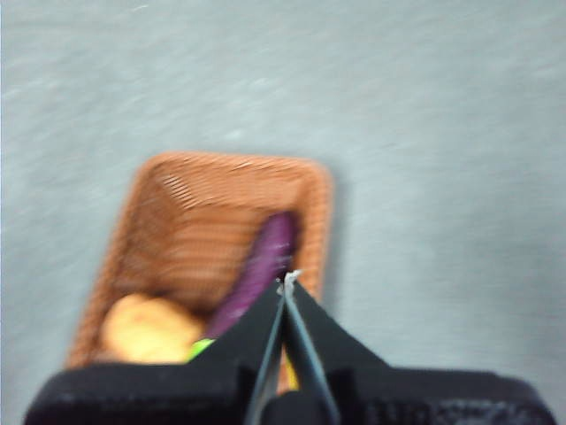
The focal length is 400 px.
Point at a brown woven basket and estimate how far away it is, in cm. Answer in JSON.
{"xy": [197, 207], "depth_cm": 43.5}
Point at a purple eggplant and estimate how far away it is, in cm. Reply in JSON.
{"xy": [268, 261], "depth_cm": 35.6}
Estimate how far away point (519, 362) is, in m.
0.356
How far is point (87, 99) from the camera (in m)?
0.525
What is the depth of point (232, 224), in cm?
42.4
